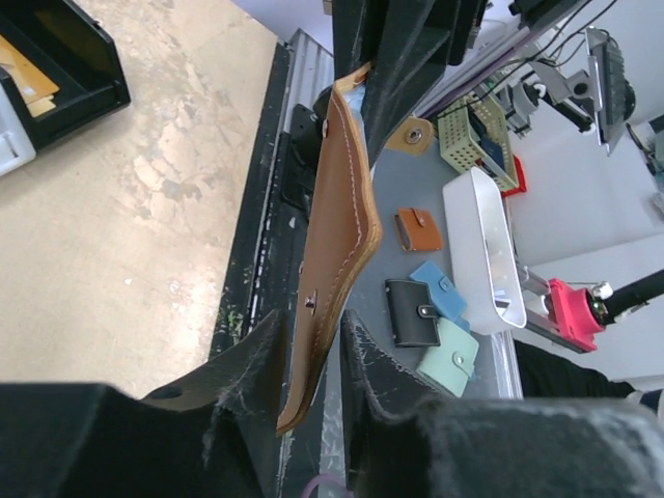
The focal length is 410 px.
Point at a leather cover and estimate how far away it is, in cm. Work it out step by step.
Pixel: (413, 315)
Endpoints: (408, 281), (418, 346)
Size in pixels = √((418 − 408)² + (346 − 281)²) = 66 px
True size ≈ 10.3 cm
Distance from the camera = focal length × true size / size in pixels = 410 × 10.3 / 66 = 64.0 cm
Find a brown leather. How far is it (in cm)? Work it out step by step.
Pixel: (416, 225)
Endpoints: (413, 207), (423, 250)
Size in pixels = √((423 − 413)² + (250 − 207)²) = 44 px
True size ≈ 8.1 cm
Distance from the camera = focal length × true size / size in pixels = 410 × 8.1 / 44 = 75.5 cm
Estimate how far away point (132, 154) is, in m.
0.448
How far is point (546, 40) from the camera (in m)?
0.741
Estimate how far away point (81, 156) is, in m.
0.410
